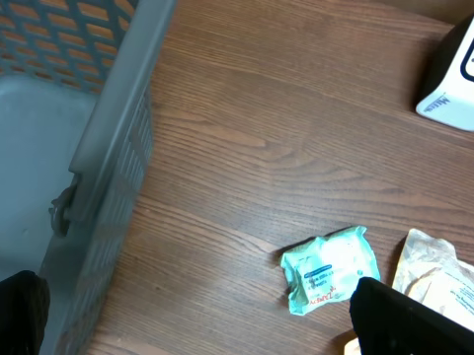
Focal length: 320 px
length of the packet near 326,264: 4.1 inches
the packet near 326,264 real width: 3.0 inches
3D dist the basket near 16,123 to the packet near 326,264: 16.2 inches
